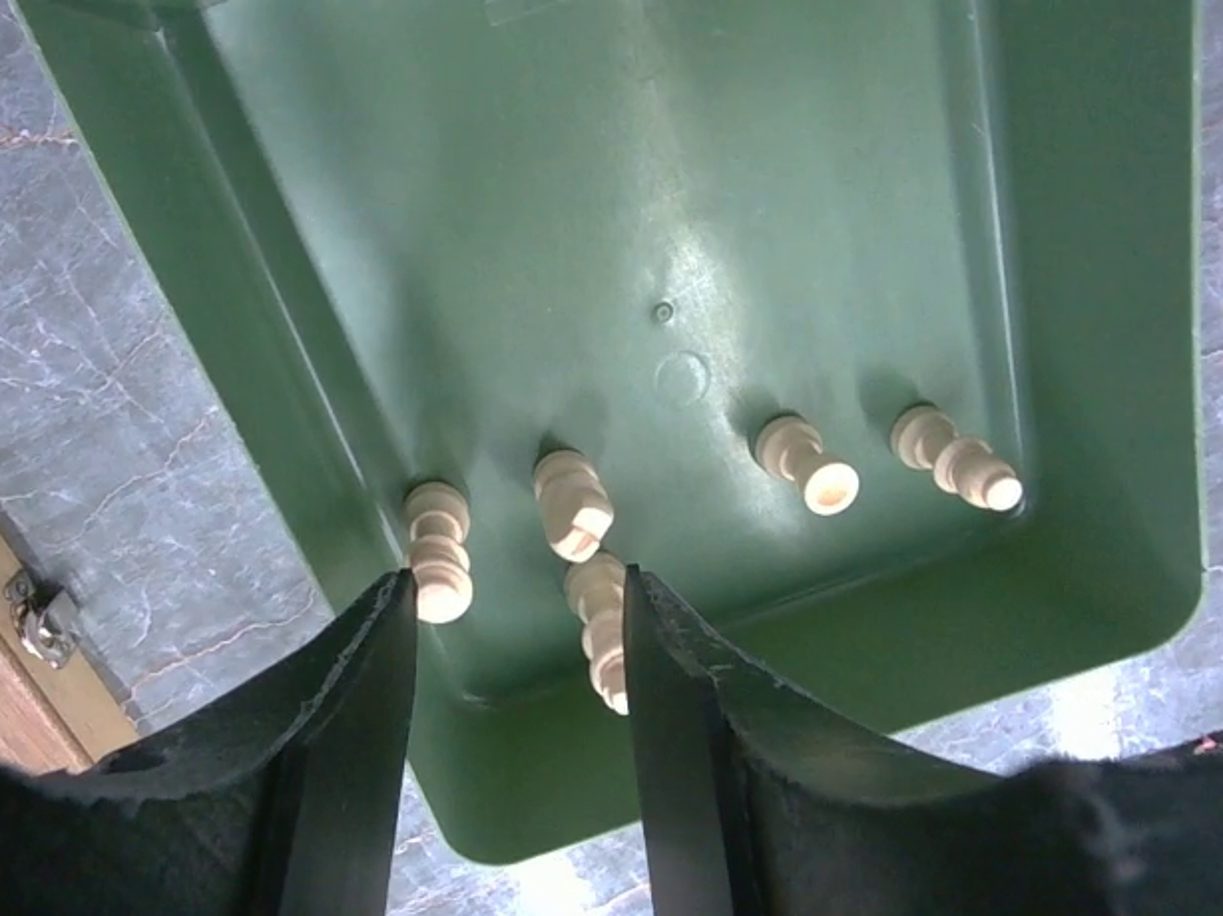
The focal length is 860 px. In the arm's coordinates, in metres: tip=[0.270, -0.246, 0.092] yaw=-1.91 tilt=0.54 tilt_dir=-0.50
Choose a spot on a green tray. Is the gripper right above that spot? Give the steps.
Green tray: pixel (431, 180)
Spot straight below the gripper: (492, 447)
Error right in the picture ≈ -0.013 m
Error up in the picture ≈ 0.067 m
Picture right, in the arm's axes = (cos(yaw), sin(yaw)) = (cos(-1.91), sin(-1.91)) = (-0.333, -0.943)
Picture up, in the arm's axes = (-sin(yaw), cos(yaw)) = (0.943, -0.333)
Move = error right × picture right + error up × picture up = -0.013 × (-0.333, -0.943) + 0.067 × (0.943, -0.333) = (0.068, -0.010) m
Goal = tip + move = (0.270, -0.246) + (0.068, -0.010) = (0.338, -0.256) m
Distance to move = √(0.068² + (-0.010)²) = 0.069 m
Lined up (within 0.02 m)? 0.069 ≥ 0.02, so no
